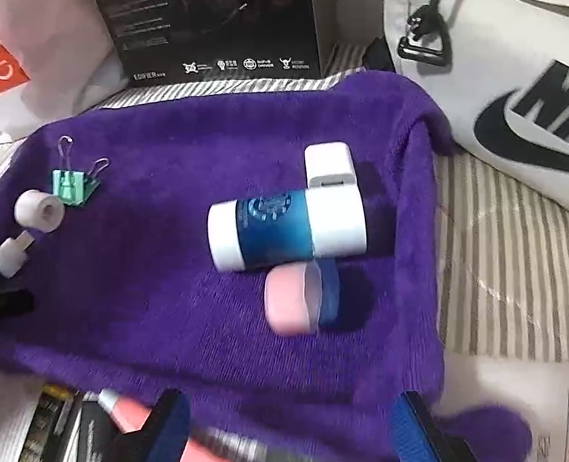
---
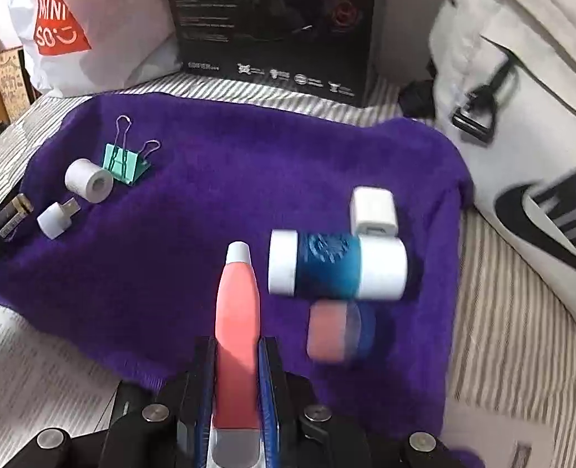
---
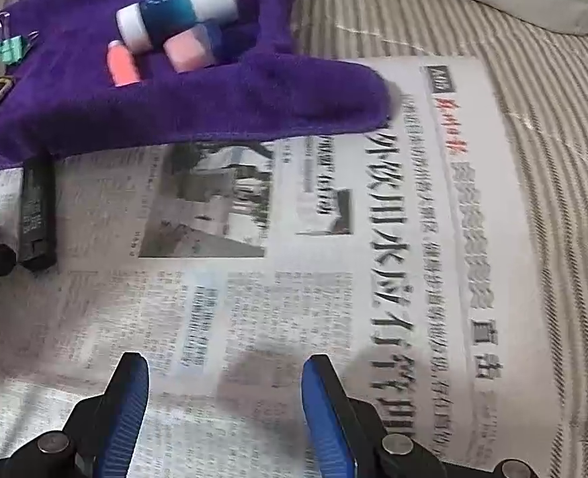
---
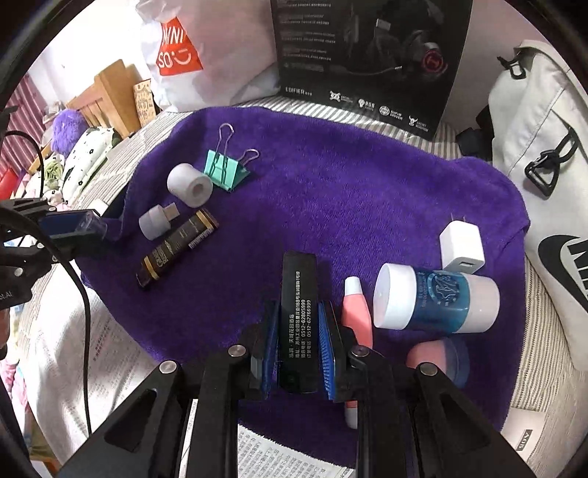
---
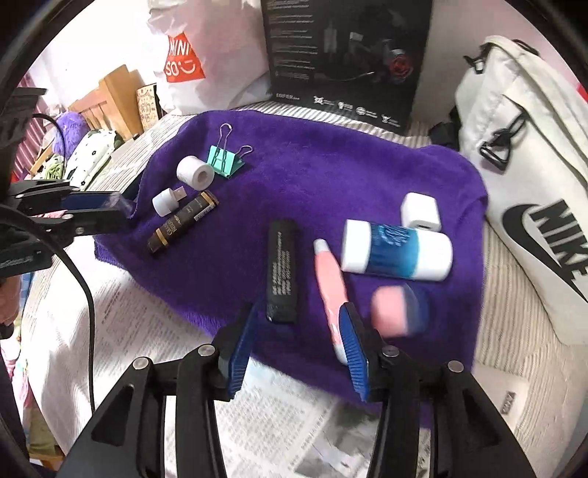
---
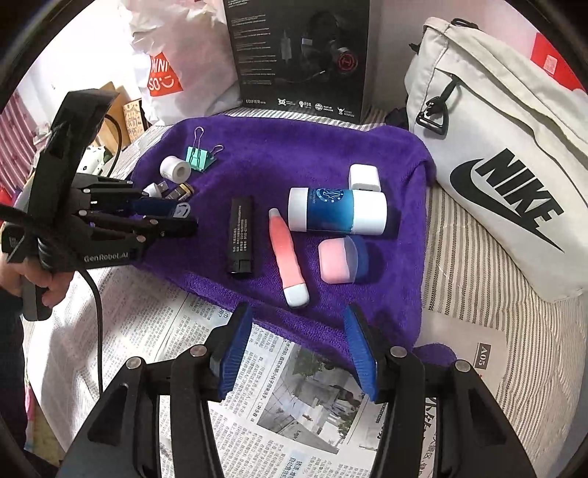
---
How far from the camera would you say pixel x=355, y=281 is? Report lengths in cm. 16.4
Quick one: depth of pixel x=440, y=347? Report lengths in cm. 11.6
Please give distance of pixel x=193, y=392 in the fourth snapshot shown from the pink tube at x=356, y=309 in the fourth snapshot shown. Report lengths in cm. 9.1
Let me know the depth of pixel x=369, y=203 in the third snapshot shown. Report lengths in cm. 17.6
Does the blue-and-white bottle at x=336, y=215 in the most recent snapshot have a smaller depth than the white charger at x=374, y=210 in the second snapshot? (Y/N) Y
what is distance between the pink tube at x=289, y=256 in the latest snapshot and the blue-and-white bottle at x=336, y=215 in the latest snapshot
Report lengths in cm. 4.6
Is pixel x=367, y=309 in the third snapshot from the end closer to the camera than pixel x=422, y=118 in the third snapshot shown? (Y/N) Y
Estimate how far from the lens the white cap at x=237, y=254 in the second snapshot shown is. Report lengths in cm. 13.5
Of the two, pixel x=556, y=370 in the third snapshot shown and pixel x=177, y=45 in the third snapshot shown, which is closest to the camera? pixel x=556, y=370 in the third snapshot shown
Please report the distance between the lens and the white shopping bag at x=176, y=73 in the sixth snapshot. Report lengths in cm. 22.6
